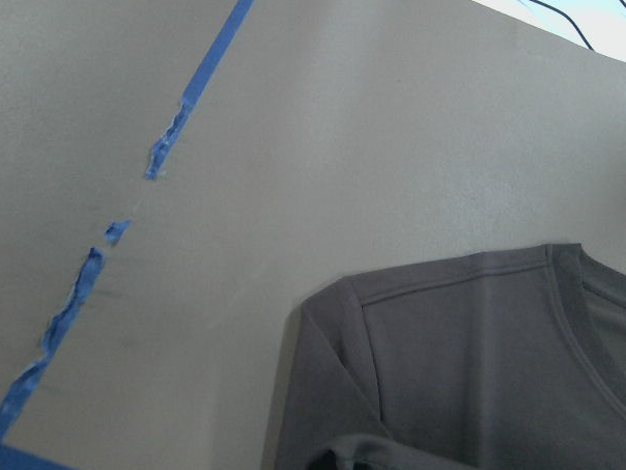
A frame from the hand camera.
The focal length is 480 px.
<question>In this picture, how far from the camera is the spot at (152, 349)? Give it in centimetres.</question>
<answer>Depth: 23.1 cm.</answer>
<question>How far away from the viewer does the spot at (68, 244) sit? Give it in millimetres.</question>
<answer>The depth is 243 mm.</answer>
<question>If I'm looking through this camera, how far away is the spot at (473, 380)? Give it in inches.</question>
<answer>Its depth is about 10.1 in.</answer>
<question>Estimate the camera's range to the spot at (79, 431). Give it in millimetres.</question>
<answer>The spot at (79, 431) sits about 210 mm away.</answer>
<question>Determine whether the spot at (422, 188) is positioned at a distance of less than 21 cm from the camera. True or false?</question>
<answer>false</answer>
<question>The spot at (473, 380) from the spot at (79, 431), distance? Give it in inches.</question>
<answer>Roughly 7.6 in.</answer>
